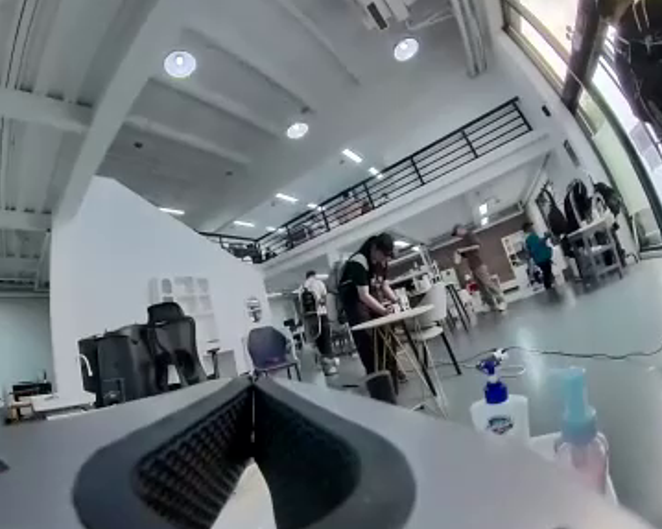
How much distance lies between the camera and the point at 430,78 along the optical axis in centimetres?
566.7

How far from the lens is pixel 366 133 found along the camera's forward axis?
665.7 centimetres

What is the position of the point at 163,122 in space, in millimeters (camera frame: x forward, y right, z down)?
(5244, -3808, -3370)

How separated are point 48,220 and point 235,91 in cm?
492.4

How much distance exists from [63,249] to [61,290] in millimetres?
455

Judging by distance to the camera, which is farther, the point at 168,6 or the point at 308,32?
the point at 308,32

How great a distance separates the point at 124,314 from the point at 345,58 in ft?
21.33

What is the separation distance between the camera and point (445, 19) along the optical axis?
158.95 inches

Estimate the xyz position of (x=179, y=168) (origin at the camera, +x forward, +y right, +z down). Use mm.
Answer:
(6896, -4248, -2766)

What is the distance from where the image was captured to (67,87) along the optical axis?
3.706 ft

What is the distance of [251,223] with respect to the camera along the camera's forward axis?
933.3 centimetres

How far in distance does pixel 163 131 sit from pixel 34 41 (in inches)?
216.10

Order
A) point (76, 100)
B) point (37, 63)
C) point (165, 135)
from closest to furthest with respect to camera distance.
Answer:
1. point (37, 63)
2. point (76, 100)
3. point (165, 135)

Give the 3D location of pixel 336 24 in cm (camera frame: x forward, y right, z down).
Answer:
(442.7, 36.2, -459.8)

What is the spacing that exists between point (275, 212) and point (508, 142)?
6.85m

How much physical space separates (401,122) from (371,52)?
5.665ft

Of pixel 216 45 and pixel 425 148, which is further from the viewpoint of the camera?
pixel 425 148

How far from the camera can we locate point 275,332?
2917 mm

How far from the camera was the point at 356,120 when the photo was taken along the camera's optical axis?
6652 mm

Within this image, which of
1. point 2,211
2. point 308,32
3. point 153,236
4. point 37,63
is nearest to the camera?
point 37,63

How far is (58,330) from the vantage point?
1897 millimetres

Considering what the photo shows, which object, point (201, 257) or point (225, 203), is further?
point (225, 203)

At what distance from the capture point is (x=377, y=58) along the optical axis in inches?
216.13
